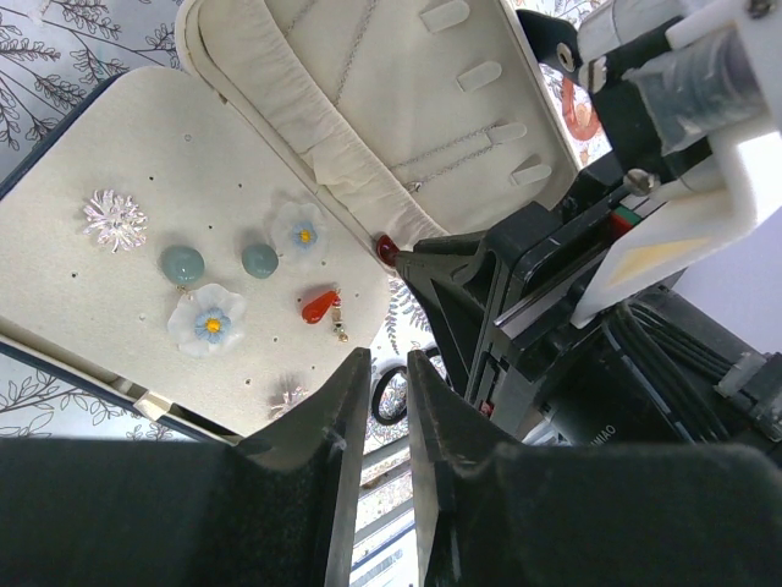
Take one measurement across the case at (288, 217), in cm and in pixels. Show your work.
Actual size ≈ 14.3 cm
Edge pixels: (174, 71), (376, 330)
Size in the image = sqrt((376 - 174)^2 + (330 - 71)^2) = 328 px
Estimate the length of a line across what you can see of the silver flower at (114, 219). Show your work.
Actual size ≈ 2.0 cm
Edge pixels: (114, 192), (114, 252)
Size in the image = 252 - 192 = 60 px
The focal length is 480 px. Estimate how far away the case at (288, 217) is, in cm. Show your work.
Depth = focal length * actual size / size in the image = 480 * 14.3 / 328 = 20.9 cm
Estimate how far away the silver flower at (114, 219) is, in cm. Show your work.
Depth = focal length * actual size / size in the image = 480 * 2.0 / 60 = 16.0 cm
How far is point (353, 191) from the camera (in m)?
0.22
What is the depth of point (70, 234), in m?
0.15
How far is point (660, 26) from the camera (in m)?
0.07
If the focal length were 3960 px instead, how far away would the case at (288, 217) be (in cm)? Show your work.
Depth = focal length * actual size / size in the image = 3960 * 14.3 / 328 = 172.6 cm
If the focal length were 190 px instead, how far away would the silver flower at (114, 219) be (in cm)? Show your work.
Depth = focal length * actual size / size in the image = 190 * 2.0 / 60 = 6.3 cm
